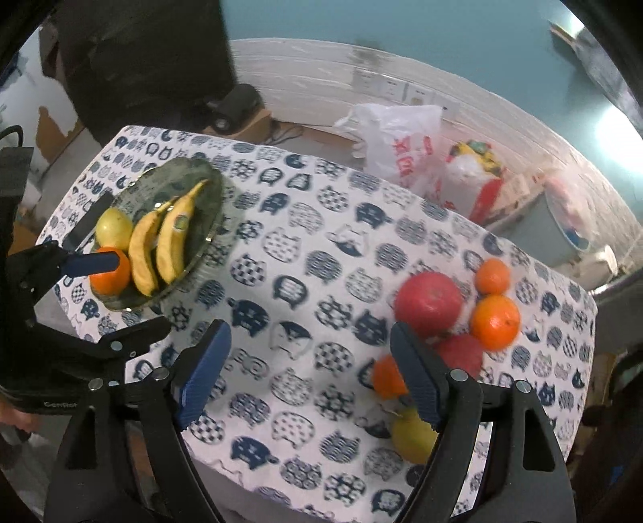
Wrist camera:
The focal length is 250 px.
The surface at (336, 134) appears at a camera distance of 855 millimetres.
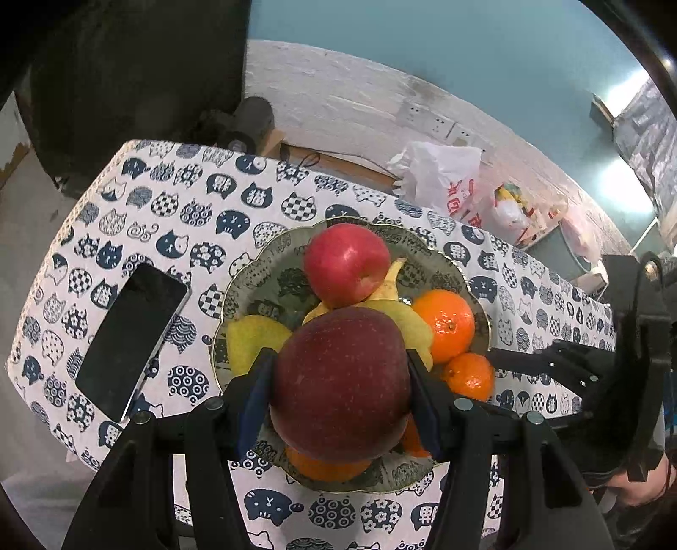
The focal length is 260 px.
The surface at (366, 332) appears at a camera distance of 90 millimetres.
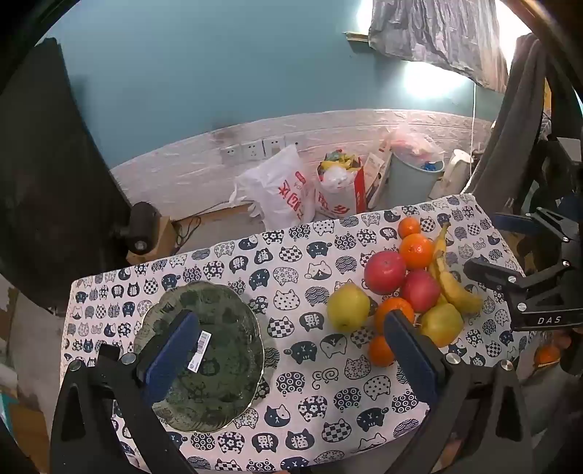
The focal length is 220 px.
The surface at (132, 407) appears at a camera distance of 43 millimetres.
